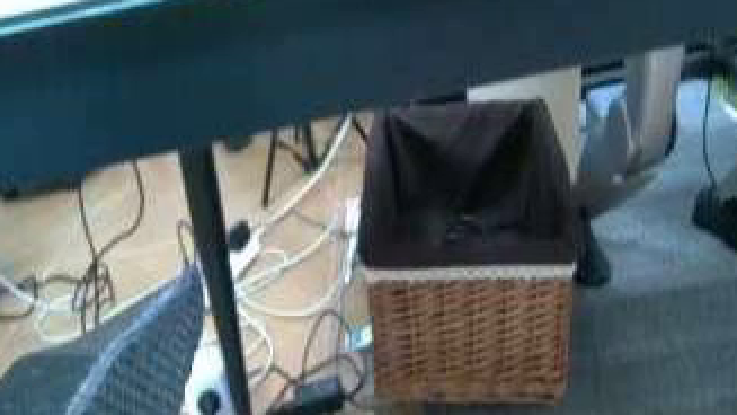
What length does the wicker basket at pixel column 458, row 334 have? Answer in a sentence.
Answer: I make the wicker basket at pixel column 458, row 334 about 28.4cm.
Range to the wicker basket at pixel column 458, row 334? Tell me briefly.
Answer: About 106.3cm.
